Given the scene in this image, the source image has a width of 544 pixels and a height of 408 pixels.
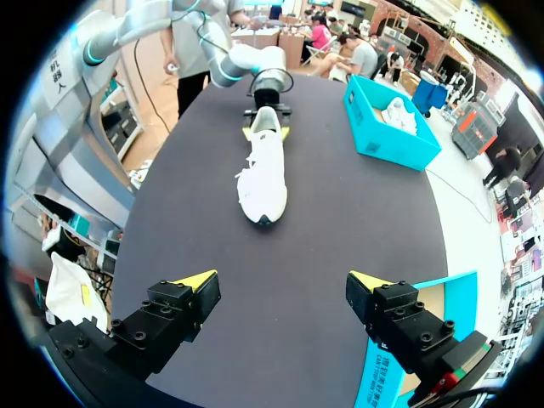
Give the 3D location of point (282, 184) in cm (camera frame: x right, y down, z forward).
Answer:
(-0.3, -5.1, 37.6)

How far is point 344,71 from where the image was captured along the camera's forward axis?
1.401 meters

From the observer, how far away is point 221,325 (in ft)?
0.947

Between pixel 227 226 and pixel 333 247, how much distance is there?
0.790ft

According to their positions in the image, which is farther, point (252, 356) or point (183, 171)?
point (183, 171)

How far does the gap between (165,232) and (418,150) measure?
77.6 centimetres

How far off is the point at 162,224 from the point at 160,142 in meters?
1.637

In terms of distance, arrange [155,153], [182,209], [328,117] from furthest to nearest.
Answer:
[155,153] > [328,117] > [182,209]

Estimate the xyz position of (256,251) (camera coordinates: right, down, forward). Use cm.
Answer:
(-5.8, 8.8, 36.6)

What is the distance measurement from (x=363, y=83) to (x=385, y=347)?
85.2 cm

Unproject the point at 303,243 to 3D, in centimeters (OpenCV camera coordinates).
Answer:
(4.3, 7.5, 38.3)

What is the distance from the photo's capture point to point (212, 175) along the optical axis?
0.437 m

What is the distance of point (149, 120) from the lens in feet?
5.285

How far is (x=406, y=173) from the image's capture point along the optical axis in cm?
51.6

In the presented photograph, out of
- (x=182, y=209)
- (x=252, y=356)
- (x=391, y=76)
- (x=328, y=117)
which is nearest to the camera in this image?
(x=252, y=356)

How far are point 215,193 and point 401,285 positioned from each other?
418 millimetres

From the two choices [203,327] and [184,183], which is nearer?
[203,327]

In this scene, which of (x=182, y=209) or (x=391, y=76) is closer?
(x=182, y=209)

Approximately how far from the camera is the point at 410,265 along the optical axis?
375 mm

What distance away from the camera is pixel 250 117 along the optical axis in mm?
451

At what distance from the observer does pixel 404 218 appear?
0.436m

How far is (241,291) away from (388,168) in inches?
21.94

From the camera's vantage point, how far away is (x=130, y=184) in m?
0.786
